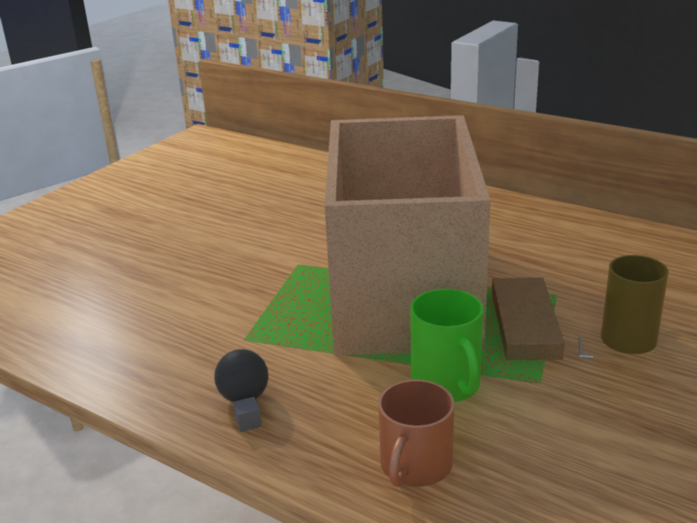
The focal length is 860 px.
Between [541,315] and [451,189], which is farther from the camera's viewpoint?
[451,189]

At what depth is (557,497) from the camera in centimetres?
90.5

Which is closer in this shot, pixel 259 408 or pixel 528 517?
pixel 528 517

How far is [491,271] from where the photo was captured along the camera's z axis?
52.05 inches

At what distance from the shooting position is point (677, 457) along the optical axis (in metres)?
0.950

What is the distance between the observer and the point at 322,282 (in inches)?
51.68

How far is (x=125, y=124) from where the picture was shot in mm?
4280

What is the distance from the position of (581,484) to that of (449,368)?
0.200 m

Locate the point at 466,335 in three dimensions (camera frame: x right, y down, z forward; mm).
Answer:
(138, 87, 1007)

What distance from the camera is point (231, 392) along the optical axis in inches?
40.60

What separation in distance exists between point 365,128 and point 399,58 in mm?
3611

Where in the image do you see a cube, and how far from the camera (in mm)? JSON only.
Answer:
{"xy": [247, 414], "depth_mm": 1010}

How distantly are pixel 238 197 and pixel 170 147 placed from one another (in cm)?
32.2

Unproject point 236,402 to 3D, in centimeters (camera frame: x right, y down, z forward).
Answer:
(-13.4, 16.9, 102.6)

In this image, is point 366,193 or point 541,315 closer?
point 541,315

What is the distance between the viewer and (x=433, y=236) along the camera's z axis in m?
1.058

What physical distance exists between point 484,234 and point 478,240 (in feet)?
0.036

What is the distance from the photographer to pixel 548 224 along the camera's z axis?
4.762 ft

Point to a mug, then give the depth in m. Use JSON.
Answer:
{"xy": [634, 303], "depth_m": 1.085}
